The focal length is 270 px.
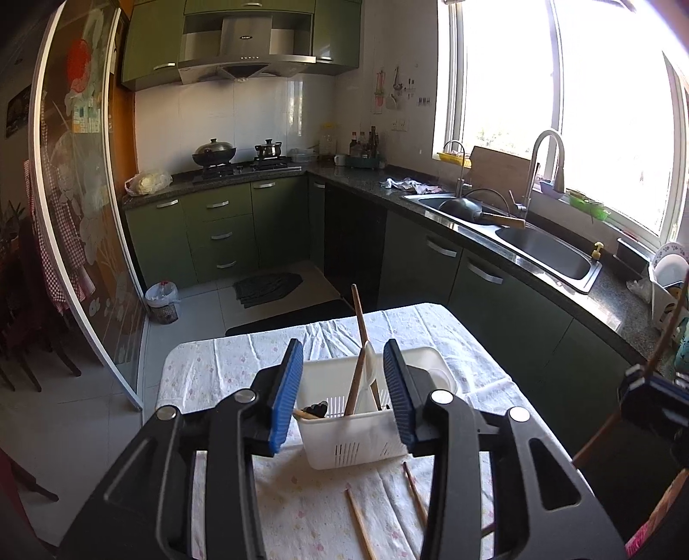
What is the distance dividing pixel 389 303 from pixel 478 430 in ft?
3.856

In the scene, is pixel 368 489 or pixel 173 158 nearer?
pixel 368 489

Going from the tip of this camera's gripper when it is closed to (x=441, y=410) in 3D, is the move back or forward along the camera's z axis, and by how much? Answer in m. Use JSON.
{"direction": "back", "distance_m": 0.060}

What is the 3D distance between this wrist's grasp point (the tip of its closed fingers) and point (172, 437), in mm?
90

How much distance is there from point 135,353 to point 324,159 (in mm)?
2072

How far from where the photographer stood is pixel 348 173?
1589 mm

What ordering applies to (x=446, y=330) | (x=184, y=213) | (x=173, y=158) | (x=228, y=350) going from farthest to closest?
1. (x=173, y=158)
2. (x=184, y=213)
3. (x=446, y=330)
4. (x=228, y=350)

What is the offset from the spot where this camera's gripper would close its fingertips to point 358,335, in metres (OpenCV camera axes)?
(0.031, 0.065, 0.361)

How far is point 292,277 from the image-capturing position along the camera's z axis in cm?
201.0

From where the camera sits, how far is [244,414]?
7.0 cm

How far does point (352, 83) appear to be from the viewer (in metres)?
1.751

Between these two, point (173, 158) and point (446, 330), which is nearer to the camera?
point (446, 330)

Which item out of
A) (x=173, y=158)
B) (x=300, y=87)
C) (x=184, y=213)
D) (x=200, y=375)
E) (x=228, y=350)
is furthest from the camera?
(x=300, y=87)

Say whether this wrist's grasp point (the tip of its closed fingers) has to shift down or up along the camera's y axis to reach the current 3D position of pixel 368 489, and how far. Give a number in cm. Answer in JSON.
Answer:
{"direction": "down", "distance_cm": 21.6}

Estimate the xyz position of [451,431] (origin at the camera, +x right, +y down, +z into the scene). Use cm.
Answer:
(3.0, 4.1, 6.0)

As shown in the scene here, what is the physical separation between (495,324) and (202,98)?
2.342m

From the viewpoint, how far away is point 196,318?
1.553m

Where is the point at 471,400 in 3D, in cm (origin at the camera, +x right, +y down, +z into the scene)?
(20.5, 18.7, 35.4)

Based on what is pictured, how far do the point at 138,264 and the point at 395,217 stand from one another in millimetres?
1658

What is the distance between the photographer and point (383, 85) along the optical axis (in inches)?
59.82

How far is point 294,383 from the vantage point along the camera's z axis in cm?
10.1

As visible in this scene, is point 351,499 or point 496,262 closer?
point 351,499

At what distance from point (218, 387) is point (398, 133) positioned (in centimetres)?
180.6

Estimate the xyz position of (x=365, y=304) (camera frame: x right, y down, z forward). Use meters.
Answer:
(0.126, 0.120, 1.447)

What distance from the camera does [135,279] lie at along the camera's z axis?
1.343 metres

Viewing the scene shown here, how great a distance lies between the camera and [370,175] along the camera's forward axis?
1565 mm

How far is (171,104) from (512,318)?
2.448m
